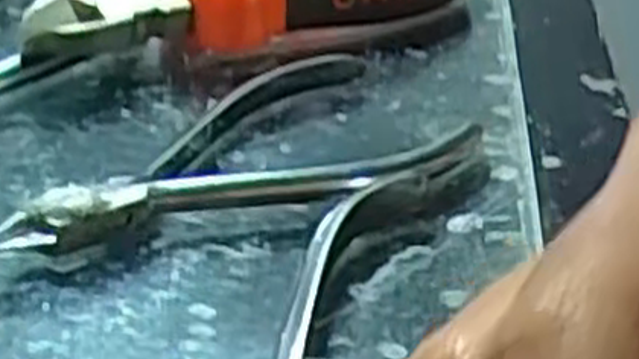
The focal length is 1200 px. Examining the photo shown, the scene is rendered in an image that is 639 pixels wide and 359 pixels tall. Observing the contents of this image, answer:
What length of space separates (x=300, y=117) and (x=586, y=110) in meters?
0.08

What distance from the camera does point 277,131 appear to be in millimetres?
297

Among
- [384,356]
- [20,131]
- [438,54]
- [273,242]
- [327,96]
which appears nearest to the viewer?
[384,356]

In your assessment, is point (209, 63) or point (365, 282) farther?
point (209, 63)

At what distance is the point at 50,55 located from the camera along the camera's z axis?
0.30 metres

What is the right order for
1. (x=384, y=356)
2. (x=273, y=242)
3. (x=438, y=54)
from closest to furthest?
(x=384, y=356) → (x=273, y=242) → (x=438, y=54)

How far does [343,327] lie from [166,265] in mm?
39

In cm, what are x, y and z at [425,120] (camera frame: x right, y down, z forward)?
(2.7, -1.5, 30.7)

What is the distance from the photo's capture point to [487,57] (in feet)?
1.14

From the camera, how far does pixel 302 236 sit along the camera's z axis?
0.26 meters

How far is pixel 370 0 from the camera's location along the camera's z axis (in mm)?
339

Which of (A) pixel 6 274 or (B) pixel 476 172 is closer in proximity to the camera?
(A) pixel 6 274

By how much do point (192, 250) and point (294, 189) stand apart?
2.8 centimetres

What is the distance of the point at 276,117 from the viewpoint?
11.91 inches

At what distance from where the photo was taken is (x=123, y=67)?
31.4cm

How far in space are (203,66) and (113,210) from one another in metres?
0.09

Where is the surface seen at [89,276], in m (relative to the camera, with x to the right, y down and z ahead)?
(-0.046, 0.019, 0.237)

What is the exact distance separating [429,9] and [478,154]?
0.08m

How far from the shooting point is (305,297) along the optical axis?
234mm

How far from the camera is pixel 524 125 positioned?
311 mm

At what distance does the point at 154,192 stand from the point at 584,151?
0.392ft

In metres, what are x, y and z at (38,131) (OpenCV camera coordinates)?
(-0.067, -0.011, 0.285)

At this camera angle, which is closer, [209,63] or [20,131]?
[20,131]
